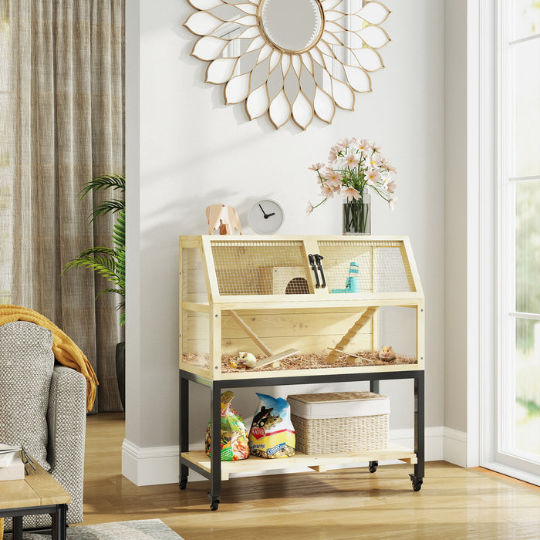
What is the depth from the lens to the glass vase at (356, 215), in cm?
355.5
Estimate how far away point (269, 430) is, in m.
3.361
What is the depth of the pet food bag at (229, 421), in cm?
329.9
